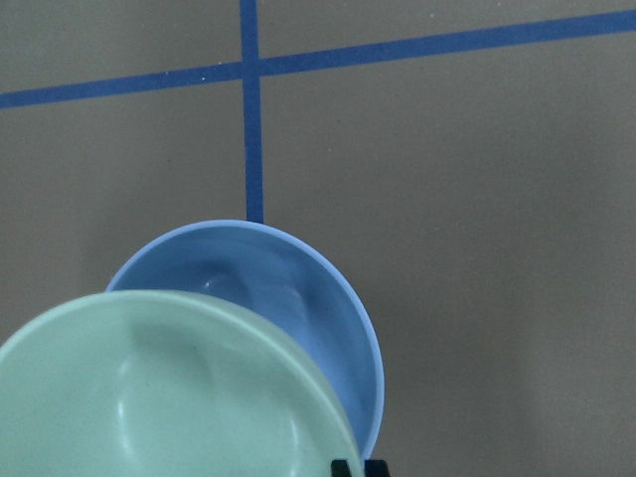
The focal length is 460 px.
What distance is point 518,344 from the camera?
224 mm

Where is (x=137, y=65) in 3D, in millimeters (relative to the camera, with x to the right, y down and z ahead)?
(-107, -102, 273)

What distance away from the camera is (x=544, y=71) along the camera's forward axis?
22.4 centimetres

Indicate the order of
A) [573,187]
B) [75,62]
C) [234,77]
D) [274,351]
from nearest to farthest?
[274,351] → [573,187] → [234,77] → [75,62]

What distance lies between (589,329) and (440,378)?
74mm

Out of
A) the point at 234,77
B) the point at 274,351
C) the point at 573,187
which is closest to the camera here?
the point at 274,351

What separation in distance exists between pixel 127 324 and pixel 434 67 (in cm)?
19.0

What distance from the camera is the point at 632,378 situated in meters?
0.213

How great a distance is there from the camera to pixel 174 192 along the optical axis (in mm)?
266

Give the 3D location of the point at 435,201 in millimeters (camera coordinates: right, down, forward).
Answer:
(60, -18, 234)

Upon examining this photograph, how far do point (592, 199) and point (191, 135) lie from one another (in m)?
0.213

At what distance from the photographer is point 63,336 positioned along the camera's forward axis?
0.174 metres

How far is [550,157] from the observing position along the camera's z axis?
8.76 inches

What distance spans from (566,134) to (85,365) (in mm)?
239

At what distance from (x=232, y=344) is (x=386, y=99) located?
0.146m

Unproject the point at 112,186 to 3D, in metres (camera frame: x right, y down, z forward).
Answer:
(-0.123, -0.030, 0.275)

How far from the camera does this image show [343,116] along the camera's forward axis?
0.803 feet

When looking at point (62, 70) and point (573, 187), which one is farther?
point (62, 70)

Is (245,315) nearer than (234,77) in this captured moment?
Yes

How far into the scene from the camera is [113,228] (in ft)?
0.899

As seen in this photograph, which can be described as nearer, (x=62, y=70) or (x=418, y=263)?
(x=418, y=263)

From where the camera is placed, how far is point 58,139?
0.284 m

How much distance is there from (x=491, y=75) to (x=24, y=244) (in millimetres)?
291
